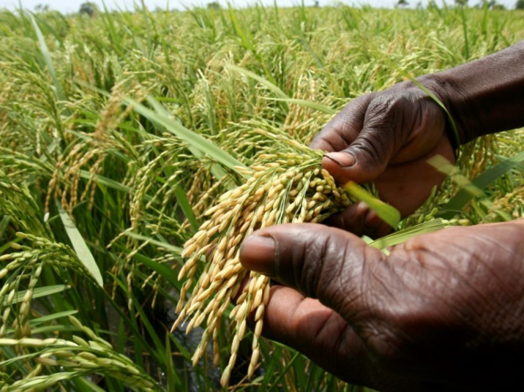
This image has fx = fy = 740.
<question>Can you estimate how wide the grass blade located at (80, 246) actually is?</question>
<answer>about 1.2 centimetres</answer>
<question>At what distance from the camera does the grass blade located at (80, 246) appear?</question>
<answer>about 72.0 centimetres</answer>
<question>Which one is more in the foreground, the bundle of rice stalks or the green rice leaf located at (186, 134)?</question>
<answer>the bundle of rice stalks</answer>
